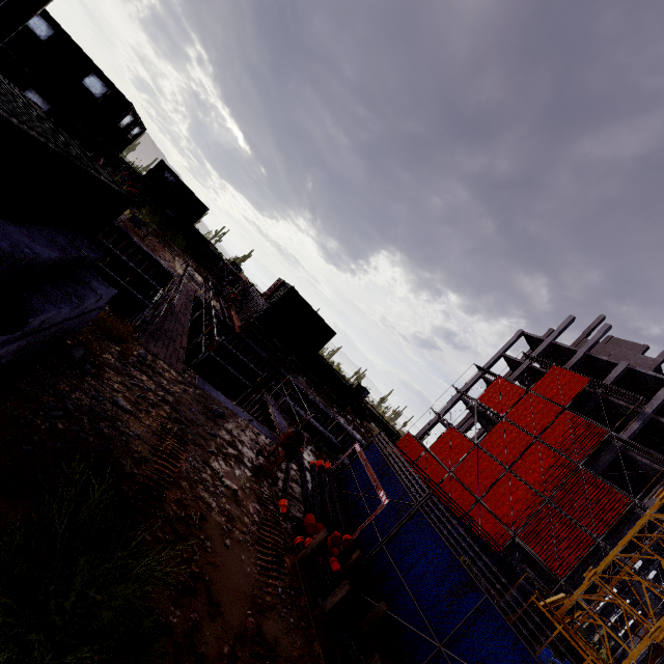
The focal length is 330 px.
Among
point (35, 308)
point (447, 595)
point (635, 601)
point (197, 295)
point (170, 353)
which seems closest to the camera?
point (35, 308)

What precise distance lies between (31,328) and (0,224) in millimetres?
1310

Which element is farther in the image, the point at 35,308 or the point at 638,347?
the point at 638,347

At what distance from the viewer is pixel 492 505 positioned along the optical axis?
29.9m

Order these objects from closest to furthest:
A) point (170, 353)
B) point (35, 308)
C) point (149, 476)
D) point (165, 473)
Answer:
point (35, 308) < point (149, 476) < point (165, 473) < point (170, 353)

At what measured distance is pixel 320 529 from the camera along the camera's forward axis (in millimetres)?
7438

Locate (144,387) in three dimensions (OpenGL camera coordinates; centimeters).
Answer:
(-397, -118, -704)

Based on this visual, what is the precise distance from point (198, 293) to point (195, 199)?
1806cm

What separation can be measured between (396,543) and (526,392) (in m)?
34.1

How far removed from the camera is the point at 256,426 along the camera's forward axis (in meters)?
10.6

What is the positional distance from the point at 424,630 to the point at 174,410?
6.33 metres

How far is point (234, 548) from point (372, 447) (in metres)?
6.32

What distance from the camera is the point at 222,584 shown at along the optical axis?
466 centimetres

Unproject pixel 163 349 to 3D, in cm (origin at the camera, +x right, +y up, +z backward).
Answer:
(-478, -49, -941)

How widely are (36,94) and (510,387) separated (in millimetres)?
42939

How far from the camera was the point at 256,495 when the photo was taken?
724cm

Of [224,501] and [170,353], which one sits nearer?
[224,501]

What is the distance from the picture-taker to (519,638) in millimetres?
4941

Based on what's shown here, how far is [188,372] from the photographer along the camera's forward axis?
9695 mm

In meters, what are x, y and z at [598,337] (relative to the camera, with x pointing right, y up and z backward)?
(29.18, -0.63, -36.41)

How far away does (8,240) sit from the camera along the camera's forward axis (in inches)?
154

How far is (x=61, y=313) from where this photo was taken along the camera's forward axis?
4.64 meters

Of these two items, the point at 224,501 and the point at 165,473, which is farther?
the point at 224,501
